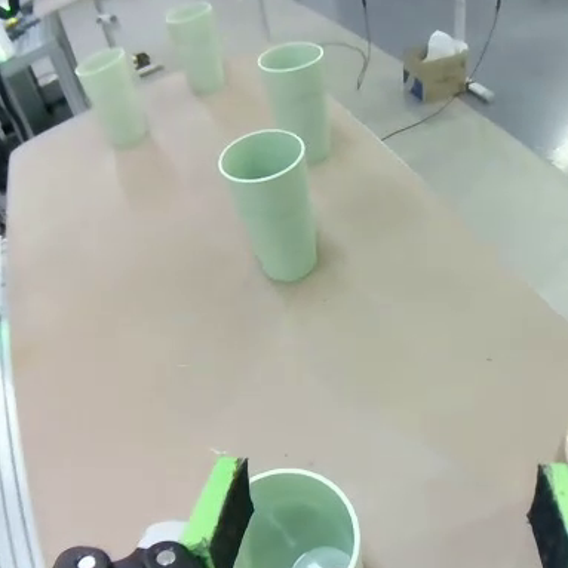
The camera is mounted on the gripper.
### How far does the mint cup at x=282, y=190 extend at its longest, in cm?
17 centimetres

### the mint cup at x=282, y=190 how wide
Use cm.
7 centimetres

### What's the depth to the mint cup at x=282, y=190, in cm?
50 centimetres

